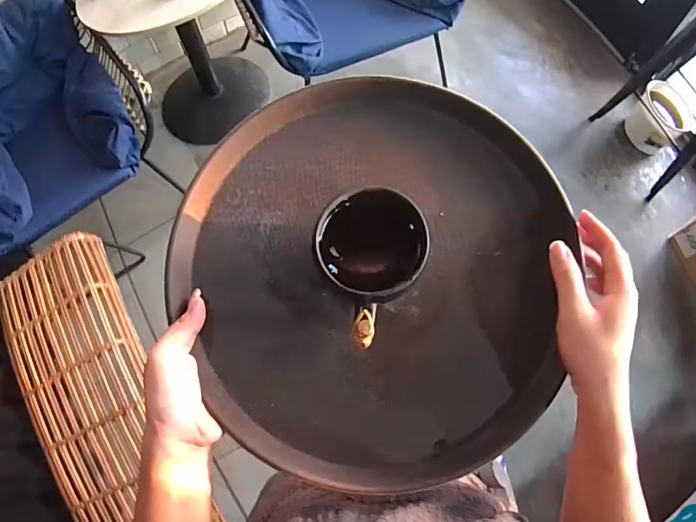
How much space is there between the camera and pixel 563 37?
1.810 m

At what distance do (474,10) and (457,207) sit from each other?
1.891 metres

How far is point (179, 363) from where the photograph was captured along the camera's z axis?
1.105ft

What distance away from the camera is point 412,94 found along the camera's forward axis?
40.5 cm

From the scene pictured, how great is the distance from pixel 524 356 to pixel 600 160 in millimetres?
1695

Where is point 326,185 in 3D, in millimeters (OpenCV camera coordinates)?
(-18, -64, 398)

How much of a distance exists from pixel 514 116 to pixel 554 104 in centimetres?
21.1

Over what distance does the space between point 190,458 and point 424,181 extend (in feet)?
0.971

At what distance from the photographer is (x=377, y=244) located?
0.368m

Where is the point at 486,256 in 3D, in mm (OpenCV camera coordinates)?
(116, -5, 383)

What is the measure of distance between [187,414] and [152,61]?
6.153 ft

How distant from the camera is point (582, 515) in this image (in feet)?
1.064

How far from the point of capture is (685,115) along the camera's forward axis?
1.682 meters

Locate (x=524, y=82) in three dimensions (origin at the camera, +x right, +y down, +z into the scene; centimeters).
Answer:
(74.7, -75.6, 178.6)

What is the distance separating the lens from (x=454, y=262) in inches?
15.02

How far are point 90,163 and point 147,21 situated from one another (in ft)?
1.432

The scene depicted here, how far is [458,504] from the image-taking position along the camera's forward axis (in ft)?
1.154

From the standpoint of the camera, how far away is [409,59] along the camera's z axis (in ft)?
5.532
